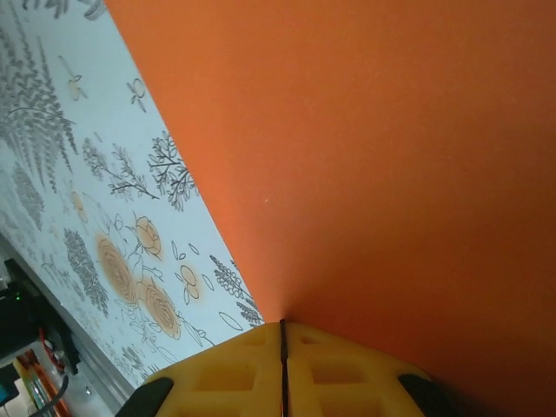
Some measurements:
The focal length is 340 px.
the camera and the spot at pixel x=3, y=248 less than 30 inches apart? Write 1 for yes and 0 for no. 1
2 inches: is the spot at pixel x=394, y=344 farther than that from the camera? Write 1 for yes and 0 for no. 1
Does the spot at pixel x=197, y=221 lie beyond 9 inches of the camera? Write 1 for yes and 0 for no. 0
